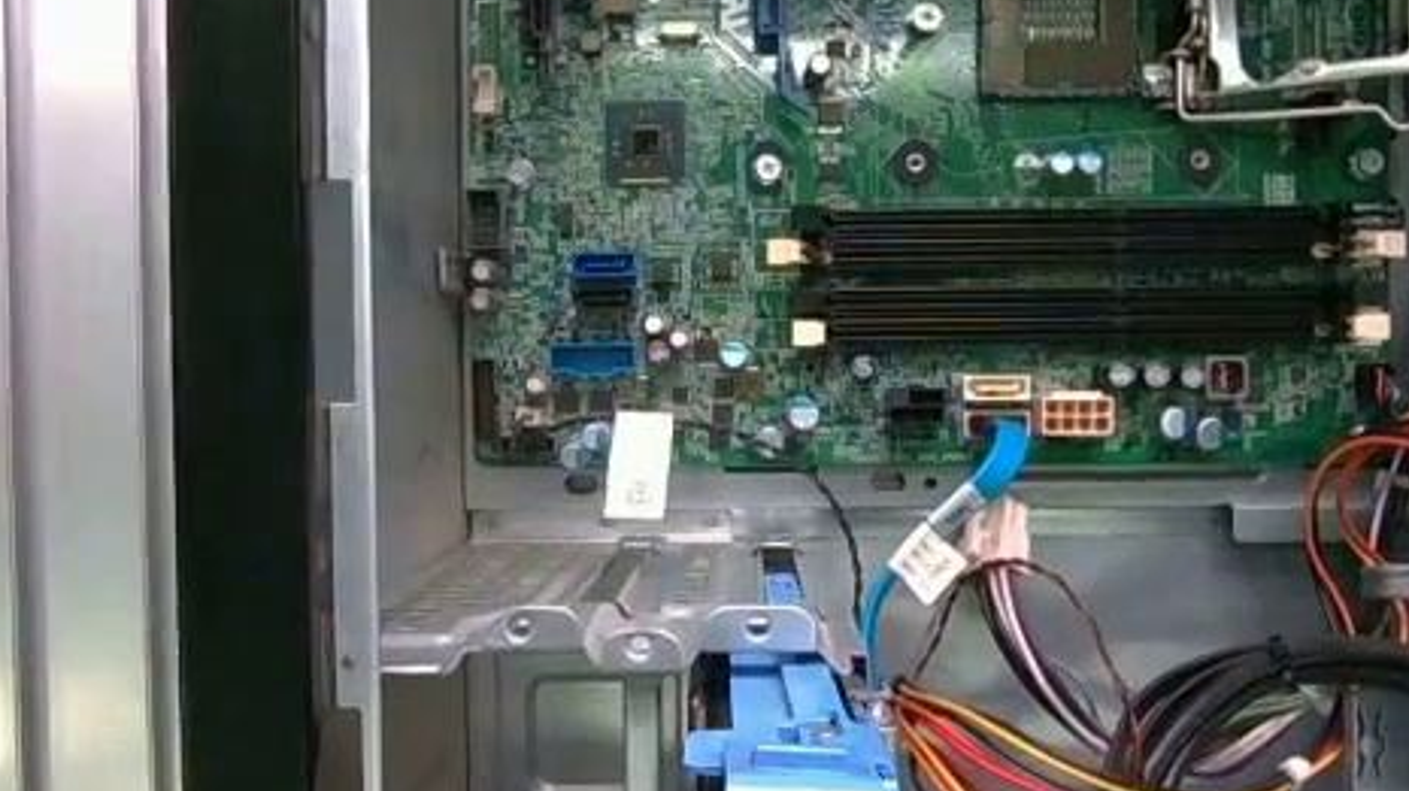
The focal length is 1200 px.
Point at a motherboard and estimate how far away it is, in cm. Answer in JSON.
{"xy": [862, 168], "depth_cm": 31.8}
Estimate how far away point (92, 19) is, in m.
0.345
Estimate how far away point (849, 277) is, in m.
0.315
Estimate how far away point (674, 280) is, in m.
0.320
